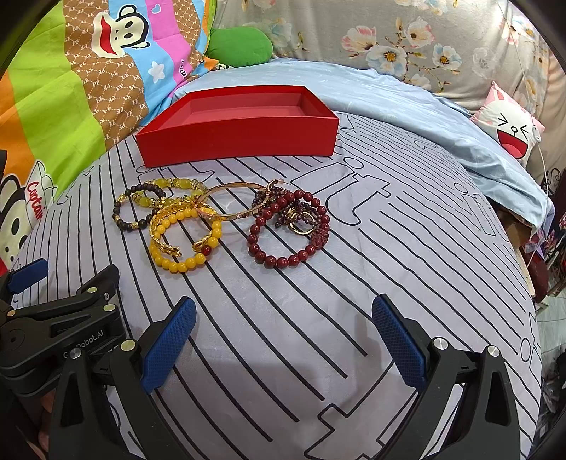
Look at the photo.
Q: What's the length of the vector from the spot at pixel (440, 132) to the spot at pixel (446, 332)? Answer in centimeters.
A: 46.0cm
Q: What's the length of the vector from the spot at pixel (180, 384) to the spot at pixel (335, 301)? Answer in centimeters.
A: 10.8cm
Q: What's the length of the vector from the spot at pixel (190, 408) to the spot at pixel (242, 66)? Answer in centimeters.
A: 114.8cm
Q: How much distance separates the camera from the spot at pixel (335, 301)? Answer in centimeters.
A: 13.4cm
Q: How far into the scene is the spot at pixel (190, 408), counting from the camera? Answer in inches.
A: 3.3in
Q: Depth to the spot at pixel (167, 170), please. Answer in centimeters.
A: 22.9cm
